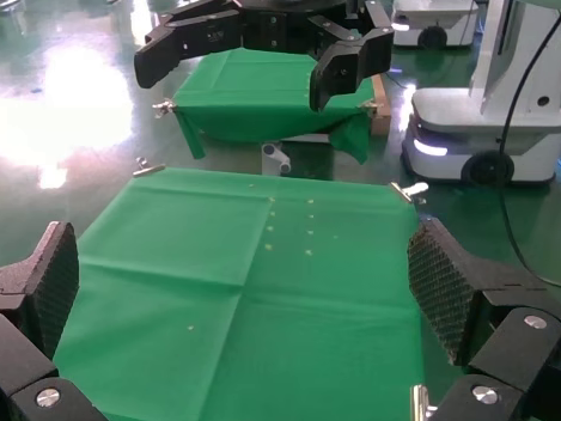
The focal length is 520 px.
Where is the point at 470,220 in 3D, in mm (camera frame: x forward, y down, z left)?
(2161, 40, -734)

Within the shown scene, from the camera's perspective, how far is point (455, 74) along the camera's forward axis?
3.620 m

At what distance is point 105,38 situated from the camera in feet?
14.294

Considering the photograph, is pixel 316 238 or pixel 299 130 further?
pixel 299 130

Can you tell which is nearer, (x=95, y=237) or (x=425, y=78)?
(x=95, y=237)

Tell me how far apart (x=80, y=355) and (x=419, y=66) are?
3471 mm

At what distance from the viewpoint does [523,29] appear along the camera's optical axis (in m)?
1.977

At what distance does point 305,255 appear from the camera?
910mm

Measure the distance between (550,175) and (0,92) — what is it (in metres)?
3.222

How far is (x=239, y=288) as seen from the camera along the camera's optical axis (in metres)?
0.824

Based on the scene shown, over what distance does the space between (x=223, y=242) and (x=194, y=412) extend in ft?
1.138

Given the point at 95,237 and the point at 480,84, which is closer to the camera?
the point at 95,237

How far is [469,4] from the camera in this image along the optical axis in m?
3.914

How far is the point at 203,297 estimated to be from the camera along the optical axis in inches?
31.63

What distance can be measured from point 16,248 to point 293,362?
5.463 feet

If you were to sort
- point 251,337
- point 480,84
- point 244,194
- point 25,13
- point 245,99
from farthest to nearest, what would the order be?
point 25,13 > point 480,84 > point 245,99 > point 244,194 > point 251,337

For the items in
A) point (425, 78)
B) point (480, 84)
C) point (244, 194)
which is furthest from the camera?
point (425, 78)

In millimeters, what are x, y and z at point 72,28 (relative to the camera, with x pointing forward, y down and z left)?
(4592, -1693, 1928)

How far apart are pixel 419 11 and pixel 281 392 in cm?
374.0

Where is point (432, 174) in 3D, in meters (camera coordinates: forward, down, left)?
(2.358, -0.158, -0.643)

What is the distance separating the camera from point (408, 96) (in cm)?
325.7

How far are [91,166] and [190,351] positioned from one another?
2066mm

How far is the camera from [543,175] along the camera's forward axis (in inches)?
92.10
